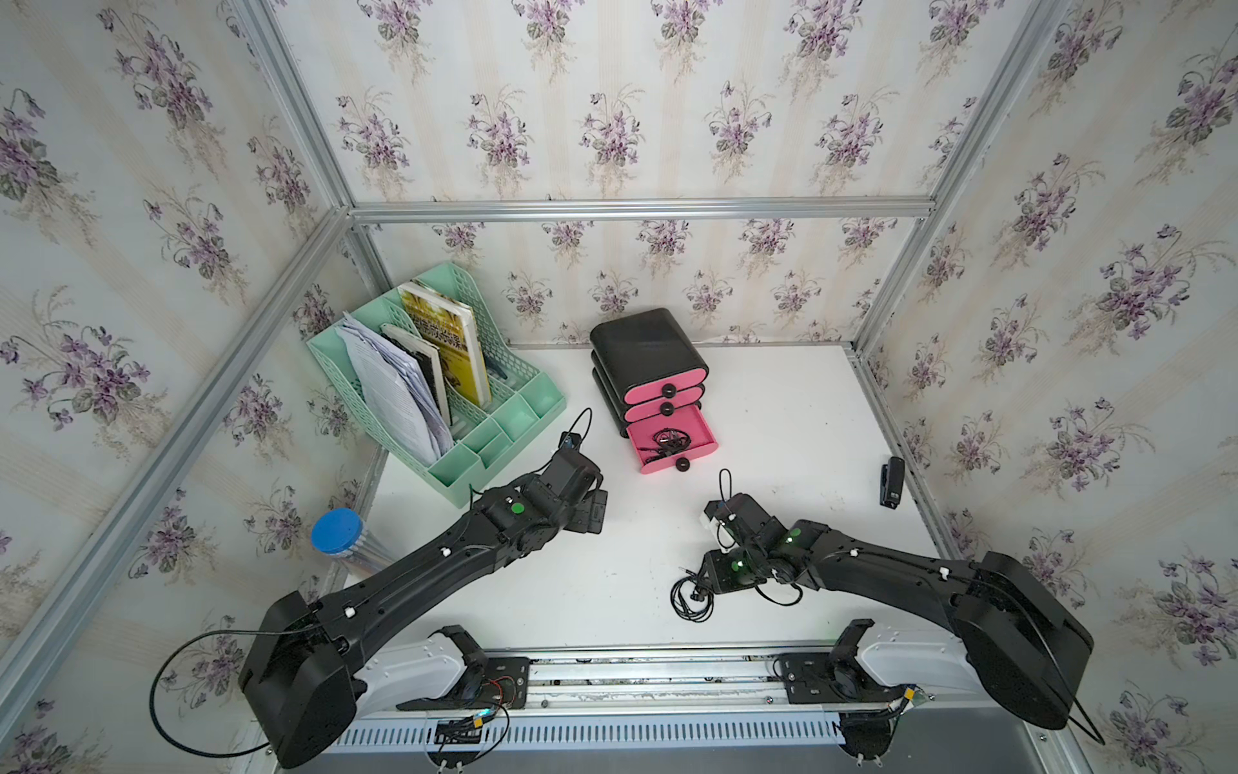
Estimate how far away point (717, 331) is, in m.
1.250
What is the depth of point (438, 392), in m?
0.977
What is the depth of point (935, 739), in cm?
71.4
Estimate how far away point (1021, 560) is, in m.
0.800
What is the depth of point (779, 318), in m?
1.229
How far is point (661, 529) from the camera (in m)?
0.917
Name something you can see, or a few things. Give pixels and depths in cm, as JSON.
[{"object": "pink top drawer", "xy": [642, 394], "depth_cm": 92.9}, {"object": "white paper stack", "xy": [405, 406], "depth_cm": 86.2}, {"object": "black white notebook", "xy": [427, 356], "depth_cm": 91.8}, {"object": "black drawer cabinet", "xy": [630, 349], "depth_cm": 99.7}, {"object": "green desk organizer", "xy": [435, 375], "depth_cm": 95.2}, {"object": "blue lid container", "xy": [347, 539], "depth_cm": 70.3}]
